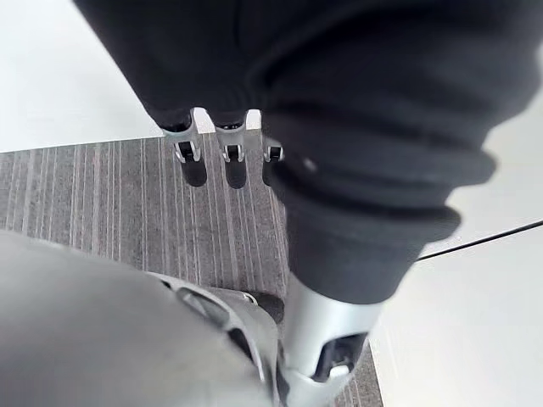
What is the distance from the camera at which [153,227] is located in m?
0.58

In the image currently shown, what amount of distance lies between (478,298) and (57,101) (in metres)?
0.72

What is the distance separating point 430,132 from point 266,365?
11.8cm

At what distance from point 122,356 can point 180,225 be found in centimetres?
55.3

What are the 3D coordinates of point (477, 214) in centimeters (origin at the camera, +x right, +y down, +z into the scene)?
(17.2, 0.3, 22.2)

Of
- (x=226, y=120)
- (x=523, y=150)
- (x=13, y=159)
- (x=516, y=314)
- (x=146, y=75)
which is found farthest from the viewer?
(x=13, y=159)

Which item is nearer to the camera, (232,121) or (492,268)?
(232,121)

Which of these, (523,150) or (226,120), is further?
(523,150)

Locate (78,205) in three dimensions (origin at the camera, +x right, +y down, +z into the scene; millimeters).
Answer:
(-459, -11, 589)

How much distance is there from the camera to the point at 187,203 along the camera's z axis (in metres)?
0.60

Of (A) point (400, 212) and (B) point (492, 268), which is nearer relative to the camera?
(A) point (400, 212)

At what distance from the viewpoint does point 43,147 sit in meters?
0.62

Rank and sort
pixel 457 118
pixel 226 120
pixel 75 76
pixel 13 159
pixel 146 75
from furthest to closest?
pixel 13 159
pixel 75 76
pixel 226 120
pixel 146 75
pixel 457 118

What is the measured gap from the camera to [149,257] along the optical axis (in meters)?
0.57

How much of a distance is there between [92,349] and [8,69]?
0.59m

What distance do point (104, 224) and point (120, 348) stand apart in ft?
2.05

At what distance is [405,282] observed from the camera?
0.37 meters

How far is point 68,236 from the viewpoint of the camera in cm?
56.9

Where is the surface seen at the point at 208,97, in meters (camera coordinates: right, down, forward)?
(-0.023, -0.036, 0.083)

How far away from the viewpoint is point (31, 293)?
6.6 centimetres

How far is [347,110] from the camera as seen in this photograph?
0.167 ft

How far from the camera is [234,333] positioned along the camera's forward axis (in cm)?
9.7

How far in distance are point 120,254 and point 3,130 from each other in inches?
14.56
